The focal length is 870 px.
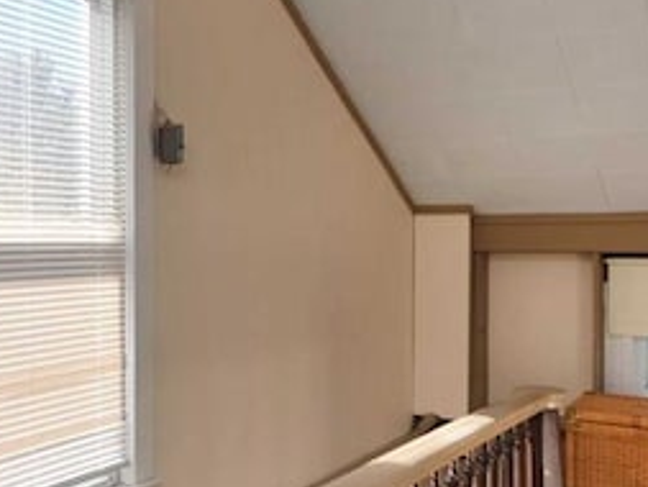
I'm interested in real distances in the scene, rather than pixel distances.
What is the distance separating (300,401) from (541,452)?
3.00 ft

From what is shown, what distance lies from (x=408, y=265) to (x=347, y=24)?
1.57m

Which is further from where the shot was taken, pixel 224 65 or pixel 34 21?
pixel 224 65

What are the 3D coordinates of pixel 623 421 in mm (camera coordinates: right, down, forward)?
(1348, 820, 4215)

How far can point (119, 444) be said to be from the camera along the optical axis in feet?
8.26

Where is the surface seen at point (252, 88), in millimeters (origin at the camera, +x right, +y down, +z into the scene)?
(-268, -556, 3148)

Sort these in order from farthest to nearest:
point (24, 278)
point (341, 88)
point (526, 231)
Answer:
point (526, 231) > point (341, 88) > point (24, 278)

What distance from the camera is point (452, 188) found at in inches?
175

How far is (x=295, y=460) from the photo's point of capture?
3489 millimetres

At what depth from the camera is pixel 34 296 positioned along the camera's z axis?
87.3 inches

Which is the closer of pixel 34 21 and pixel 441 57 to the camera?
pixel 34 21

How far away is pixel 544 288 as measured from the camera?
4.90 meters

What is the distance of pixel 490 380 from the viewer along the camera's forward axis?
5.01 meters

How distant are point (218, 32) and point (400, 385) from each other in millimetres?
2233

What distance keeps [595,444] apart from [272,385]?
5.85ft

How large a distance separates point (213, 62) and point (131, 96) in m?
0.50

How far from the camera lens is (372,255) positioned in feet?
13.7

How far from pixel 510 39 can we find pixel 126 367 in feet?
6.10

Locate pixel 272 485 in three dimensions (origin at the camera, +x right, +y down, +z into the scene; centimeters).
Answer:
(-20, 92, 331)

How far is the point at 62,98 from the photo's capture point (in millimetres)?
2310

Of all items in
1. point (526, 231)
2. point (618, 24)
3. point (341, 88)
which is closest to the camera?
point (618, 24)

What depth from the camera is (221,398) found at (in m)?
2.98

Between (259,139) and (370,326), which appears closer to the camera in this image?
(259,139)
